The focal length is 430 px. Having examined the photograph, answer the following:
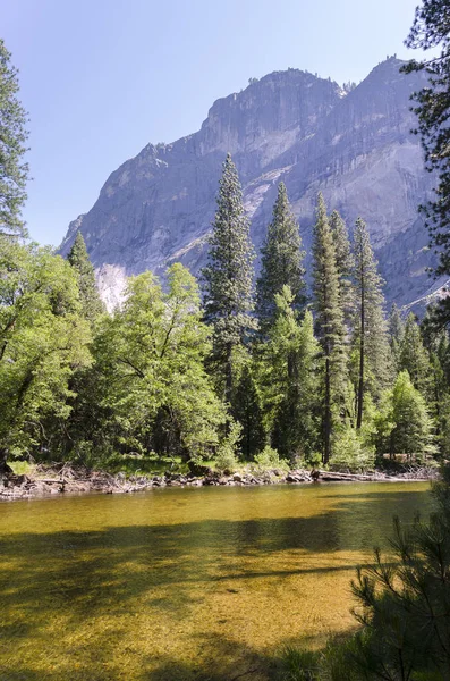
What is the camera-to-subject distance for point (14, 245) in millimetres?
21438

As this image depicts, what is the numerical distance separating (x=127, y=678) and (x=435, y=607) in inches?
118

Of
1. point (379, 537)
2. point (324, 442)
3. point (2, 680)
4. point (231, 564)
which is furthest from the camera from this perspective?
point (324, 442)

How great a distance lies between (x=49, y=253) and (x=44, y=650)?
2166 cm

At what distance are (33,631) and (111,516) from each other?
7.70m

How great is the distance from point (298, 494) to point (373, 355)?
88.9ft

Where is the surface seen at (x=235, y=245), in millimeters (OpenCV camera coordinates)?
(844, -7834, 35500)

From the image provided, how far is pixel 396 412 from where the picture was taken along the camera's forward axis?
114ft

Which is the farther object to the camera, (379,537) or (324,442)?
(324,442)

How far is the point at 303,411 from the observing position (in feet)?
109

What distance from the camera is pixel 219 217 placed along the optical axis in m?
36.8

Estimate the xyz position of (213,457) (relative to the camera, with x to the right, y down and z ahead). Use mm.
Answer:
(-723, 7484, 27359)

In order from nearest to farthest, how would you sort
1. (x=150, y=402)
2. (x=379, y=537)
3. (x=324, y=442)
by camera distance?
(x=379, y=537) → (x=150, y=402) → (x=324, y=442)

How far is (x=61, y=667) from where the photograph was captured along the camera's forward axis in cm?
398

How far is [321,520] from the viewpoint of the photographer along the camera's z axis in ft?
36.9

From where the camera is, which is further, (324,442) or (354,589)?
(324,442)

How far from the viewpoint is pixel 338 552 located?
7906 mm

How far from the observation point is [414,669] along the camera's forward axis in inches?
77.0

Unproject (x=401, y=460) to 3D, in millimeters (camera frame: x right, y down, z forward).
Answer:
(14468, 9785, 35094)

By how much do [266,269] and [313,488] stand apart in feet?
97.6

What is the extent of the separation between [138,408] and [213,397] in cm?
466

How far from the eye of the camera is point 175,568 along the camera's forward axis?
7.09 m

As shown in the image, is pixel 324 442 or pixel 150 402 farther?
pixel 324 442
